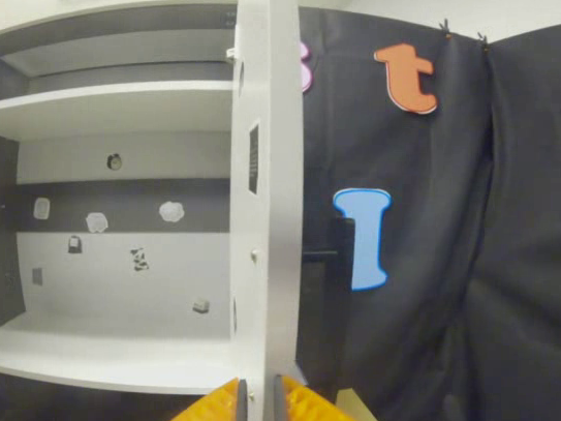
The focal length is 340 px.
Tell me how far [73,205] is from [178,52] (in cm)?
41.7

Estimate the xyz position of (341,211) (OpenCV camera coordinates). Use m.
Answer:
(0.185, 0.002, 0.993)

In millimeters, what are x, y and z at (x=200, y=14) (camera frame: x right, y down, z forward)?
(-113, -347, 420)

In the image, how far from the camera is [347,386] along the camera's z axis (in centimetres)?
103.3

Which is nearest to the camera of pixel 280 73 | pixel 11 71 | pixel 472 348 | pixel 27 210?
pixel 280 73

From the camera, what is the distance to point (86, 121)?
49.3 centimetres

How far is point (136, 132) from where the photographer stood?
618 millimetres

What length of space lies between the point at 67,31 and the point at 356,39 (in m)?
0.93

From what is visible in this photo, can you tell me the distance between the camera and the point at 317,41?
995 millimetres

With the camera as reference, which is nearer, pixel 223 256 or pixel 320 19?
pixel 223 256

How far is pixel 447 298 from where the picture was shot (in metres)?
1.05

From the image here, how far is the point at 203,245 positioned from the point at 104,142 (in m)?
0.33

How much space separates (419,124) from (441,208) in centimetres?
32.4

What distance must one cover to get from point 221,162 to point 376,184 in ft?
1.78

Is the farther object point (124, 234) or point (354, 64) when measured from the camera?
point (354, 64)

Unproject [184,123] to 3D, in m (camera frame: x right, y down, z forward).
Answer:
(-0.173, -0.185, 0.576)

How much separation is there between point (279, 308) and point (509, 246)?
1.03 m

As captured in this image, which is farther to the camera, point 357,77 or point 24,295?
point 357,77

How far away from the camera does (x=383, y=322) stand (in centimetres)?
101.9

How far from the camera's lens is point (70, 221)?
606 mm

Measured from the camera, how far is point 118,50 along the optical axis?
1.676ft

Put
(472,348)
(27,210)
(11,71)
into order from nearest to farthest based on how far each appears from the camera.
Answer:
(11,71) < (27,210) < (472,348)

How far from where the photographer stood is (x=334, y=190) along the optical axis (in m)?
0.99
